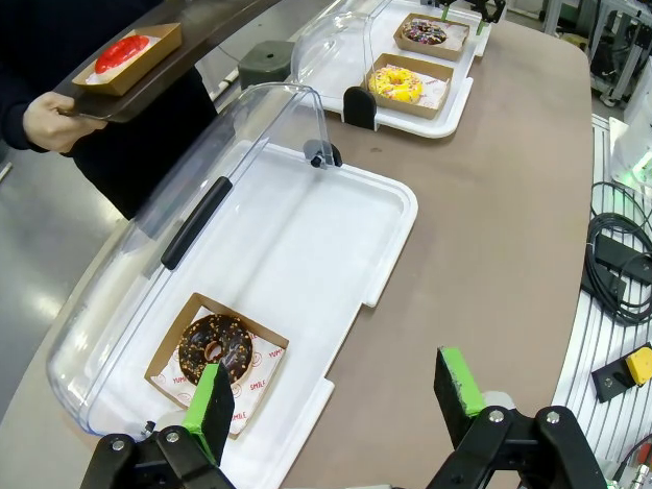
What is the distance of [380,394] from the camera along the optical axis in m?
0.405

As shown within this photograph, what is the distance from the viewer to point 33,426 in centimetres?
40.7

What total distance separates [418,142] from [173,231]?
417 millimetres

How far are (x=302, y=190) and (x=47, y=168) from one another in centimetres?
245.2

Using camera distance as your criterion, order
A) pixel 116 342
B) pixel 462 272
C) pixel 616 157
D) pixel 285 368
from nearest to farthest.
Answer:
pixel 116 342
pixel 285 368
pixel 462 272
pixel 616 157

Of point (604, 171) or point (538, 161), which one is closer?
point (538, 161)

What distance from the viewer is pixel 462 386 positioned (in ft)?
0.359

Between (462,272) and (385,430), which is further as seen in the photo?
(462,272)

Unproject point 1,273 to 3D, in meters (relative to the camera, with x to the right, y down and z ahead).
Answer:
(-1.977, 0.171, 1.682)

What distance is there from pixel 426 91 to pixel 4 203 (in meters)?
2.819

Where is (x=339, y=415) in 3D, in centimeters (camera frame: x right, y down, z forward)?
(1.6, 19.4, 39.9)

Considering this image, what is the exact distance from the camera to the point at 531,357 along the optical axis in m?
0.403

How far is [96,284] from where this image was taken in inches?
12.41

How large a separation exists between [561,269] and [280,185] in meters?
0.427

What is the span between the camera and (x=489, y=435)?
0.085 metres

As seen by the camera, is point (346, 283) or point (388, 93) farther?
point (388, 93)

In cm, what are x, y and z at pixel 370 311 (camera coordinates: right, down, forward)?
(5.5, 8.2, 45.5)

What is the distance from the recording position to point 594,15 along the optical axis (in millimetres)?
1658

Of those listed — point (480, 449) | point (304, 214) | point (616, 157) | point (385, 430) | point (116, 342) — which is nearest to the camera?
point (480, 449)

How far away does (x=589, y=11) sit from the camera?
1669 mm

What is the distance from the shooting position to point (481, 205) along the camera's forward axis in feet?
1.675

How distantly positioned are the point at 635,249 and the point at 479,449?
2.577 feet

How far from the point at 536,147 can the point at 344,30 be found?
1.197ft
